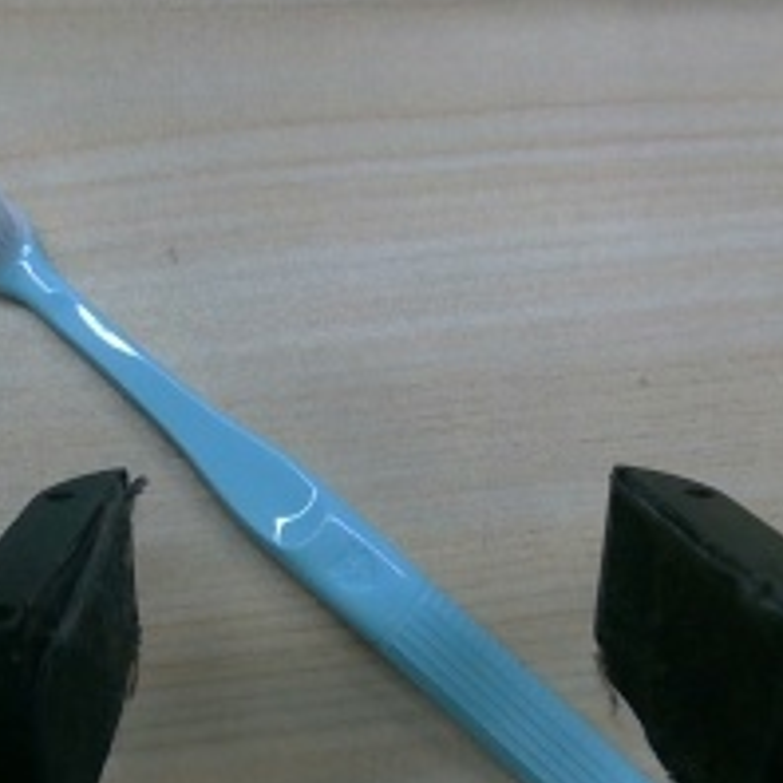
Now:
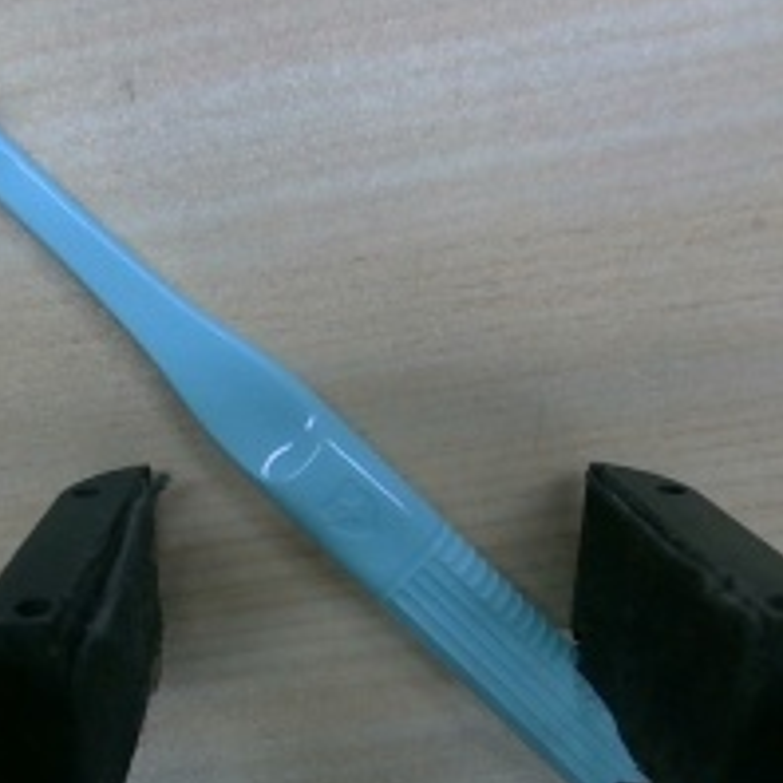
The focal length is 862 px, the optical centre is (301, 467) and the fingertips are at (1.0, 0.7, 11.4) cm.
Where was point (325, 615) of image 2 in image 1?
[321, 684]
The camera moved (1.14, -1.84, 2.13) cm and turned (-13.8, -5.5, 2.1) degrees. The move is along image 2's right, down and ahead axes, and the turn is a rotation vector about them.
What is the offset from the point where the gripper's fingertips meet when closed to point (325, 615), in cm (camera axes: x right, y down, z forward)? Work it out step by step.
In image 1: (321, 684)
Lens distortion: small
Without the rotation = (321, 684) rotated by (13.8, 5.5, -2.1) degrees = (407, 470)
Parallax in y = 470 - 615 = -145 px
Pixels from centre = 470 - 467 = 3 px
Depth = (focal length × move down - pixels from centre × move ahead) / parallax = (862 × (-1.84) - 3 × 2.13) / (-145) = (-1586.08 - 6.39) / (-145) = -1592.47 / (-145) = 11.0 cm
Right of the camera = (x - centre x) × depth / focal length = (325 - 301) × 11.0 / 862 = 0.3 cm
Down from the camera = (y - centre y) × depth / focal length = (615 - 467) × 11.0 / 862 = 1.9 cm
From the fingertips = (right, down, depth) - fingertips = (0.3, 1.9, 11.0) - (1.0, 0.7, 11.4) = (-0.7, 1.2, -0.4) cm
If I closed now, would that point be between the fingertips? yes
